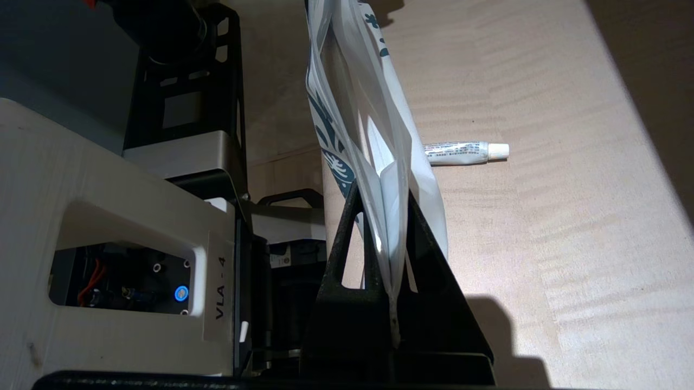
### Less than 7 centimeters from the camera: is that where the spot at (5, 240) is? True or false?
False.

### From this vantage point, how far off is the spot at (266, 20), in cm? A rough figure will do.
About 152 centimeters.

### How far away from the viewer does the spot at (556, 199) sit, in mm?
About 207 millimeters.

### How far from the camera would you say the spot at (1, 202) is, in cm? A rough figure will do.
About 16 centimeters.

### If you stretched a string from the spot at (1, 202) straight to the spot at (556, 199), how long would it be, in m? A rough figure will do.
About 0.29 meters.

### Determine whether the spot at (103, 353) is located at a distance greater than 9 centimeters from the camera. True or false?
True.

